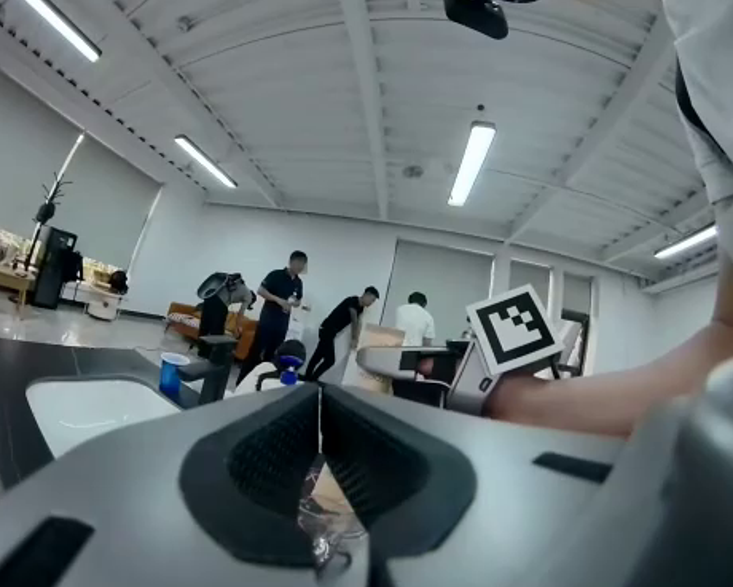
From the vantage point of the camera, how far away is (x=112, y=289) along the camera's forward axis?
258.0 cm

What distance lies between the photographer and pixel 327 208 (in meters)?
3.83

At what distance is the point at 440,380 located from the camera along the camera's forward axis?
220 millimetres

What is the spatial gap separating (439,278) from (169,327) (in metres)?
4.58

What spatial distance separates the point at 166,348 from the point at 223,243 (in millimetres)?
2304

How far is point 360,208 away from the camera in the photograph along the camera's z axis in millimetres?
3762

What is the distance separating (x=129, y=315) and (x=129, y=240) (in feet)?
4.58

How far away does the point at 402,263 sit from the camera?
384.7cm

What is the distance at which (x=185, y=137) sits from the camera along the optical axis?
6.325ft

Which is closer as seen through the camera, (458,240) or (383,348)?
(383,348)

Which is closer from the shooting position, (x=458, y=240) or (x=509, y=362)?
(x=509, y=362)

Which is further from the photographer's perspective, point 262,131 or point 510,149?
point 262,131

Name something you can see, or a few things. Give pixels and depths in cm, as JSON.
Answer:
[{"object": "cup", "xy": [171, 378], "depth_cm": 45.3}]

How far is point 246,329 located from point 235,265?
1.34 meters

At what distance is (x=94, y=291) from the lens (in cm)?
215.3

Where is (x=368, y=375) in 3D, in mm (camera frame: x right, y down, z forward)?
(4, 89, 259)

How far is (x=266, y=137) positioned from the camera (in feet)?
7.83

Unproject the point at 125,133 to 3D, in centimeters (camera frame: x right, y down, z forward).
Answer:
(-364.0, -248.4, 206.2)
